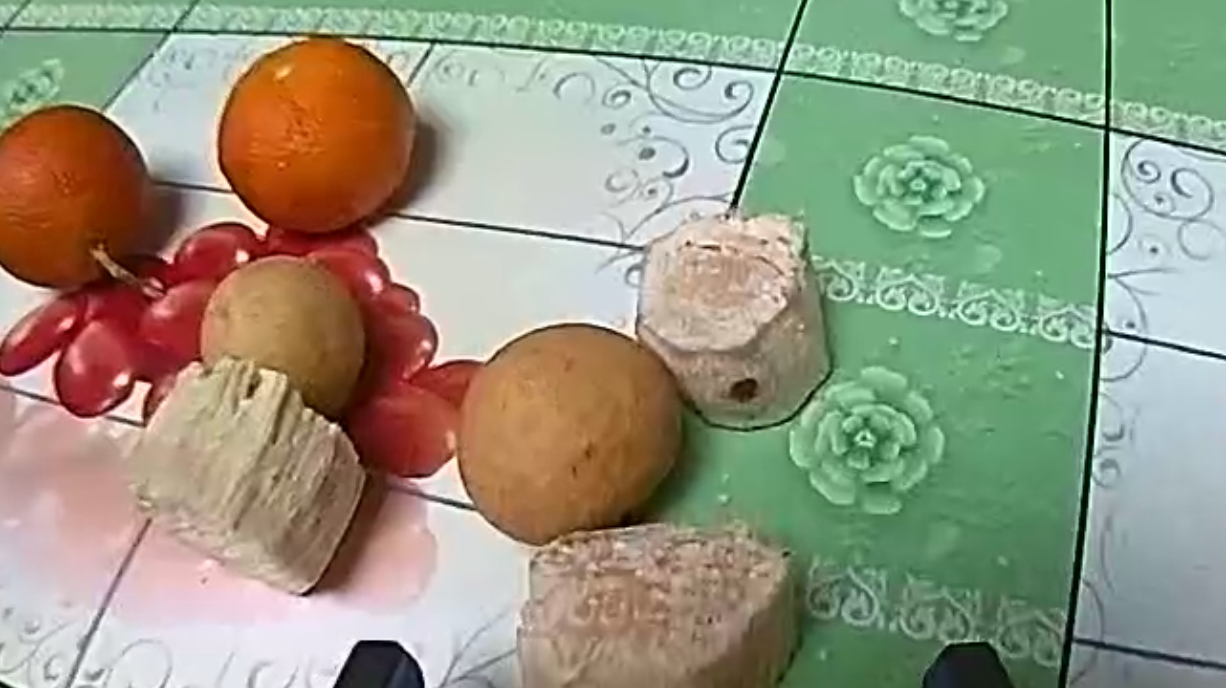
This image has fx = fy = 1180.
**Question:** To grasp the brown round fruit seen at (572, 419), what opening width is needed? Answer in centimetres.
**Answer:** 2.8 cm.

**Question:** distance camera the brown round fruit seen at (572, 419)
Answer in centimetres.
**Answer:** 13.7 cm.

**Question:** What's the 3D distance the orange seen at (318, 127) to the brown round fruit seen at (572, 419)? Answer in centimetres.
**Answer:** 7.2 cm.

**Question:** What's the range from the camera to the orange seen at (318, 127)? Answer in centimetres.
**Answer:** 17.6 cm.

